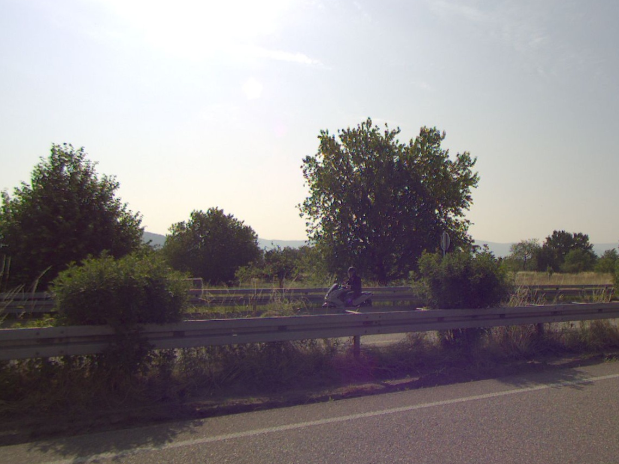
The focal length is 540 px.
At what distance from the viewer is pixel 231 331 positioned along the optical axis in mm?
6499

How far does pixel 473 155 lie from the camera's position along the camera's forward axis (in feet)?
105

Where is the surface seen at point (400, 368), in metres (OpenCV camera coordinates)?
(1.32, 1.90, 7.63)

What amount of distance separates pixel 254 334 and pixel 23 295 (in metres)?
11.2

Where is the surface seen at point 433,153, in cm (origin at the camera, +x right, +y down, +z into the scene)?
(771, -466, 3314)

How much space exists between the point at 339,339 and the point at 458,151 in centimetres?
2749

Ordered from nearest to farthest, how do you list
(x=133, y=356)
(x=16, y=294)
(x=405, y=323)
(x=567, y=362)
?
(x=133, y=356) → (x=405, y=323) → (x=567, y=362) → (x=16, y=294)

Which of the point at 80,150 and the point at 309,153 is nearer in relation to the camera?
the point at 80,150

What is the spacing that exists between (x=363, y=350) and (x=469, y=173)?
2800cm

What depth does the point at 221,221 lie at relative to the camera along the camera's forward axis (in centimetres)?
6559

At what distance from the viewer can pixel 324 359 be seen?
7403 millimetres

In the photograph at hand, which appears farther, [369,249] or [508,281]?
[369,249]

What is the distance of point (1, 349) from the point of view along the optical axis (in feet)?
17.7

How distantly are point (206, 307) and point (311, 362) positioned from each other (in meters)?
1.59

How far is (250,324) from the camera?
21.8 ft

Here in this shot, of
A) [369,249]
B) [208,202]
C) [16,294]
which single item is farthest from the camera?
[208,202]

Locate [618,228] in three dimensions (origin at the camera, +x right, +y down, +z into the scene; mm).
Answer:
(6885, -75, 11641)

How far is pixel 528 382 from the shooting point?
20.5 ft

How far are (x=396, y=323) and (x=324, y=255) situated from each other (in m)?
24.3

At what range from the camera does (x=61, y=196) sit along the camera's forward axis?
17.3 meters

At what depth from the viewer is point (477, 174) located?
111 feet

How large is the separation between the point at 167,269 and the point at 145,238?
44.7 ft

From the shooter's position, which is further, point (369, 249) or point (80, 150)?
point (369, 249)
